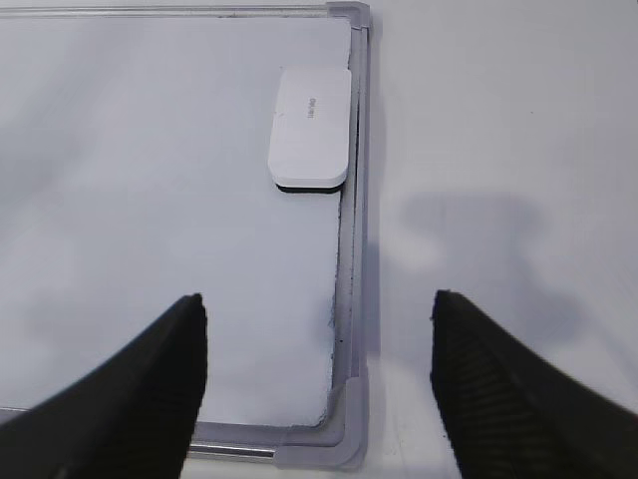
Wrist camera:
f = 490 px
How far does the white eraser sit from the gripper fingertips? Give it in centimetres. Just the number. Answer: 29.0
